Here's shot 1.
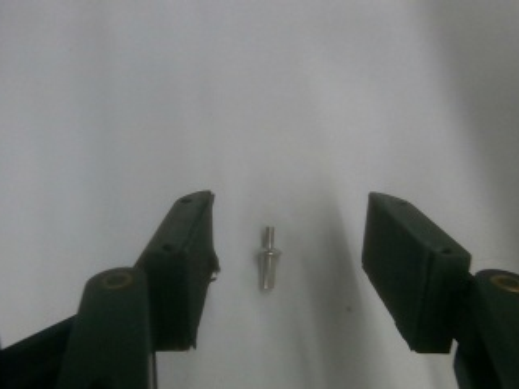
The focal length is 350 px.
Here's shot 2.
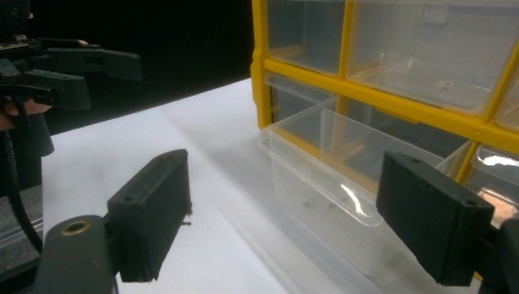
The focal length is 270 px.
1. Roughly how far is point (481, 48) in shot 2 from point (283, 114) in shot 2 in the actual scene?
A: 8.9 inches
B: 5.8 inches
A
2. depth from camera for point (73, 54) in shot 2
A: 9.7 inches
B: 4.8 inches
A
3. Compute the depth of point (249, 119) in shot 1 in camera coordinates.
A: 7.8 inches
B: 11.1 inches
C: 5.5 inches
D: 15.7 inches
C
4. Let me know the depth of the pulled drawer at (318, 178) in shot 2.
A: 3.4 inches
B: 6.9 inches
B
